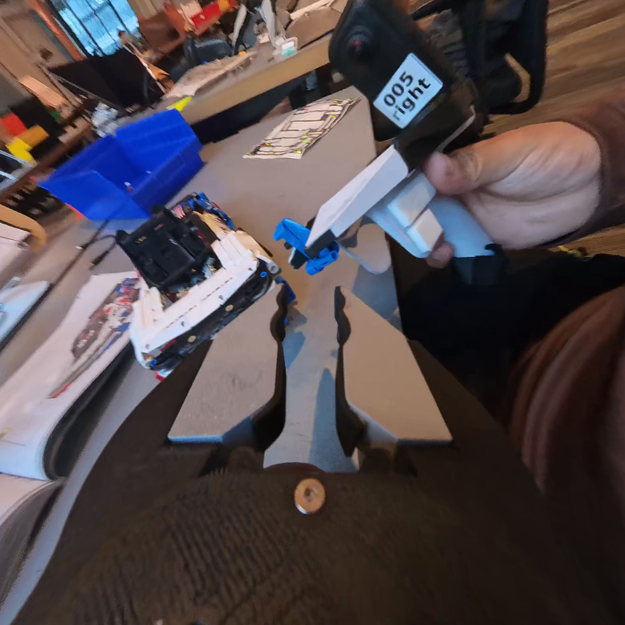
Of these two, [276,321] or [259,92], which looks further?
[259,92]

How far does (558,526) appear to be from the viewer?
4.91 inches

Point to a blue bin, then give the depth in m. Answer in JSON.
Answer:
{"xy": [125, 172], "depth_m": 0.684}

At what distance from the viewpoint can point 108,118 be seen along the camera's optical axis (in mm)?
993

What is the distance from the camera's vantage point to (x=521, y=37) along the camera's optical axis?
72.4 cm

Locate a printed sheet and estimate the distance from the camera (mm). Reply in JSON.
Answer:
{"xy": [304, 131], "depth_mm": 482}

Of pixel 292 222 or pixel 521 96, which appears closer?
pixel 292 222

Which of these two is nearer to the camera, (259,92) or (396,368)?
(396,368)

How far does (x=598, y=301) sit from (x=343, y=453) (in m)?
0.188

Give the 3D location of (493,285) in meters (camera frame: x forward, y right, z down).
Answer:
(0.255, 0.176, -0.026)

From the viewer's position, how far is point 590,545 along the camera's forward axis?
11.3cm

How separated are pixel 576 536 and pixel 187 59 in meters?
1.128

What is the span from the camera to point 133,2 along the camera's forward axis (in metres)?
4.480

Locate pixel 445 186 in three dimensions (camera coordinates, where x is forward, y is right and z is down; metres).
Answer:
(0.147, 0.075, -0.071)

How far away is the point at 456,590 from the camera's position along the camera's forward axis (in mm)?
39

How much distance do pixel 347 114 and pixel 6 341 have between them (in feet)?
2.224

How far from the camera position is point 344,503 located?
49 mm

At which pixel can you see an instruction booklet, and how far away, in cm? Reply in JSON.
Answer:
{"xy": [67, 341], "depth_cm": 34.3}

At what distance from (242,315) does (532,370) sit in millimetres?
200

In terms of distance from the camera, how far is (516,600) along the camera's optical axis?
3.9 centimetres
